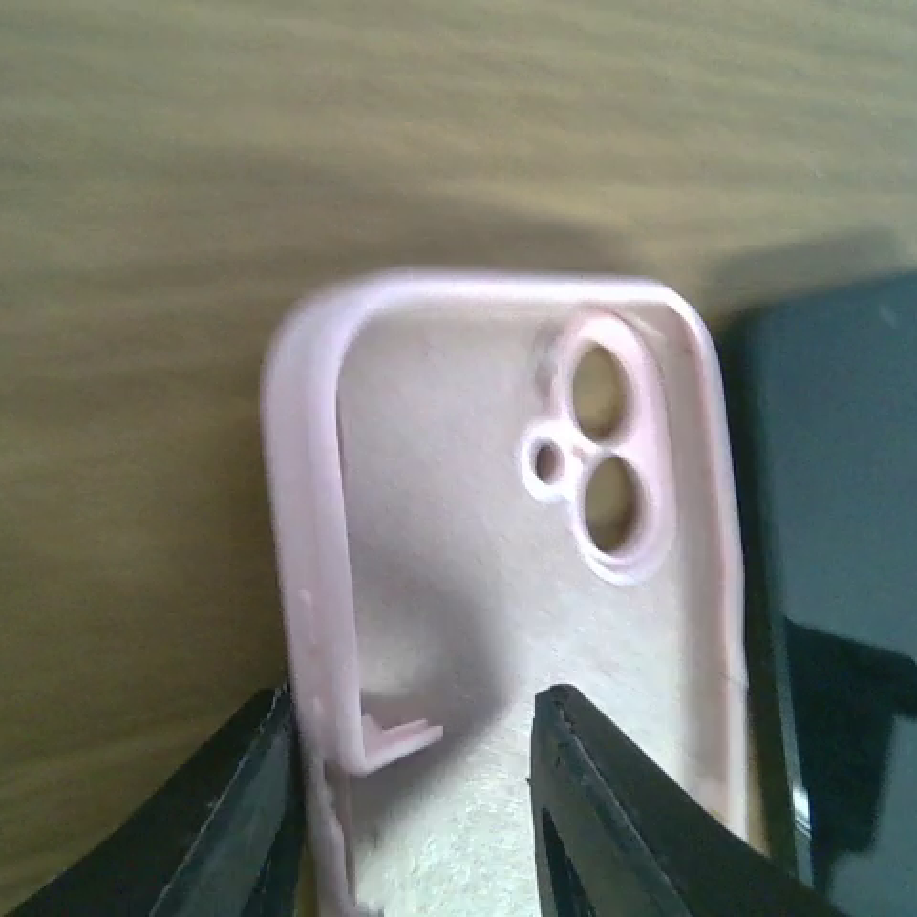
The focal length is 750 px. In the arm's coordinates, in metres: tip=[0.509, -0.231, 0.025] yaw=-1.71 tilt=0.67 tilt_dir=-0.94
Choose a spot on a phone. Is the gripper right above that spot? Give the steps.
Phone: pixel (862, 574)
Spot straight below the gripper: (404, 728)
Gap right in the picture ≈ 0.101 m
Gap up in the picture ≈ 0.011 m
Picture right, in the arm's axes = (cos(yaw), sin(yaw)) = (cos(-1.71), sin(-1.71)) = (-0.139, -0.990)
Picture up, in the arm's axes = (-sin(yaw), cos(yaw)) = (0.990, -0.139)
Move = gap right × picture right + gap up × picture up = 0.101 × (-0.139, -0.990) + 0.011 × (0.990, -0.139) = (-0.003, -0.102) m
Target = tip + move = (0.509, -0.231) + (-0.003, -0.102) = (0.506, -0.333) m
Length of the move = √((-0.003)² + (-0.102)²) = 0.102 m
Lined up (within 0.02 m)? 0.102 ≥ 0.02, so no
